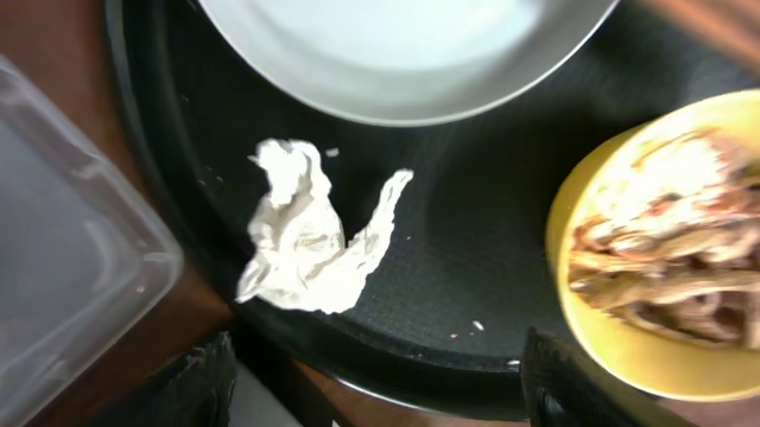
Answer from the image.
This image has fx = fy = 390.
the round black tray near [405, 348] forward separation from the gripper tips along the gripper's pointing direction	3 in
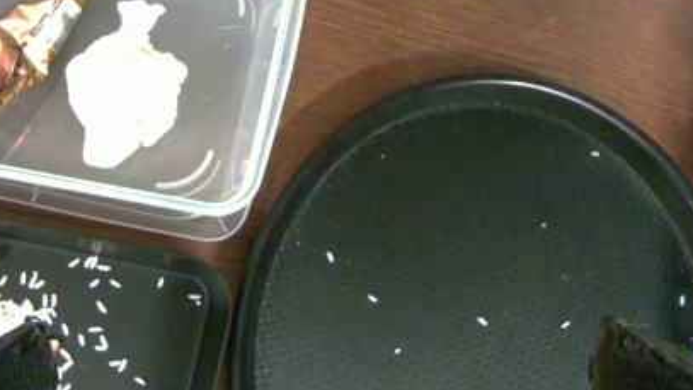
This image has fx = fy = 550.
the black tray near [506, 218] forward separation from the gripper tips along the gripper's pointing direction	10 in
